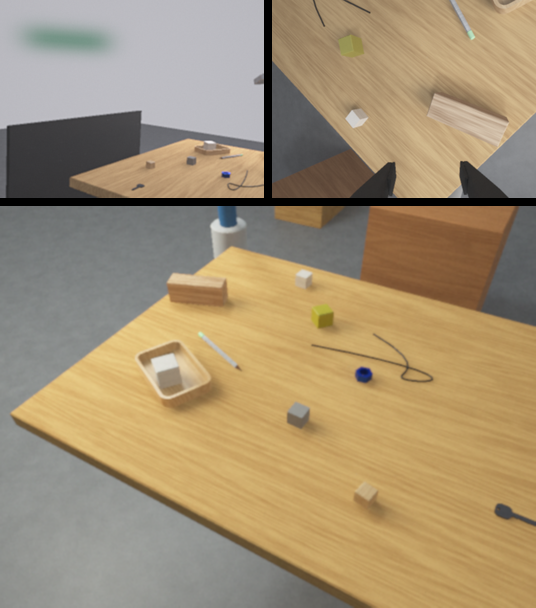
What's the distance from my viewpoint to the spot at column 340, row 56, in mm? -> 411 mm.
please estimate depth for the pencil @ column 454, row 5
In mm, please. -> 282 mm.
What's the z-distance of the spot at column 410, row 54 from the camera, in mm? -> 333 mm.
Find the distance between the cube @ column 351, row 46 and the camera. In mm, please. -> 355 mm.
Checking: how far is the block @ column 468, row 118 from my camera right now, in mm? -> 246 mm.
How far is the block @ column 468, row 118 from the pencil @ column 454, row 5, in mm? -> 184 mm.
